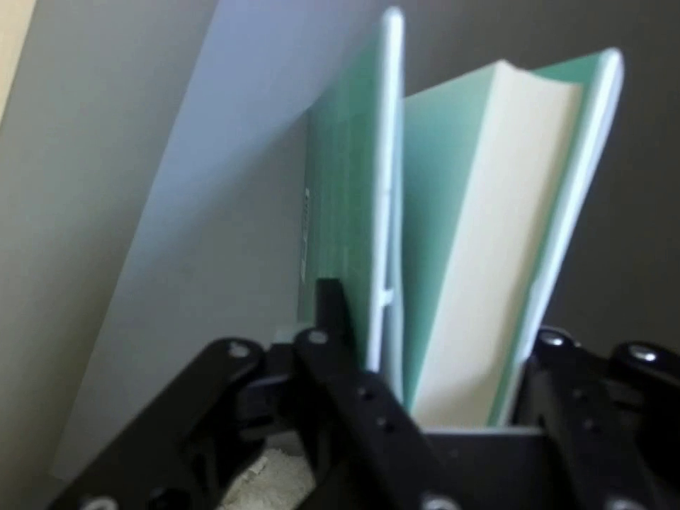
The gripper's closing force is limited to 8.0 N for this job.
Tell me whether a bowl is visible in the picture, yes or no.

No, there is no bowl in view.

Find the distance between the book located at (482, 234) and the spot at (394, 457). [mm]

Around 57 mm

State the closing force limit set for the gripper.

The closing force limit is 8.0 N.

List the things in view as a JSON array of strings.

["green book", "black gripper fingers", "pale grey panel", "dark grey surface"]

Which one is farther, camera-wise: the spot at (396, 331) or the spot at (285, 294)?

The spot at (285, 294)

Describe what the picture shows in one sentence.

A green hardcover book with pale pages stands partly open near the black fingers of a gripper, against grey surfaces.

